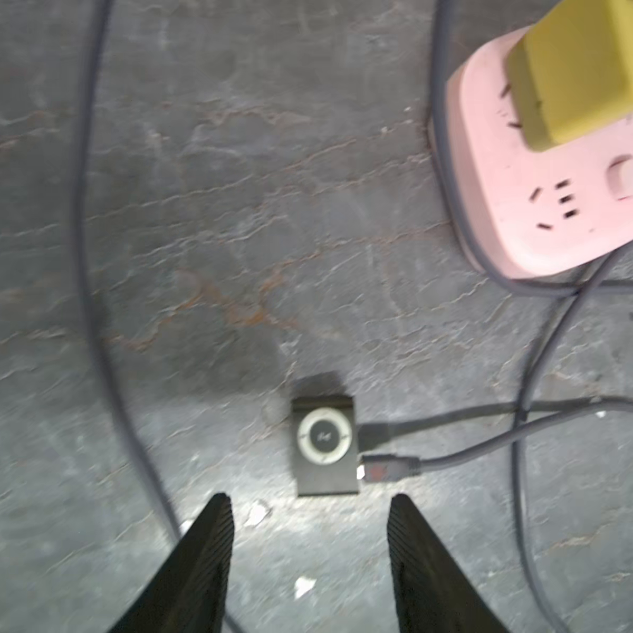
Which way should you move, and how far in each direction, so you point directly at the pink charger adapter at <558, 205> in centimetres? Round it. Format: JSON Use signs: + is right and down.
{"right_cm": 11, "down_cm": -6}
Find the offset of the yellow adapter at <604, 56> from the fingertip point, expressed in the gripper frame. In centimetres, please. Round it. Format: JSON Positive means right and down and forward.
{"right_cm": 9, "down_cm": -11, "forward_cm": 7}
Quick check: fingertips to the pink charger adapter at <558, 205>, along the approach axis, how far in centimetres? Round it. Format: JSON
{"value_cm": 9}
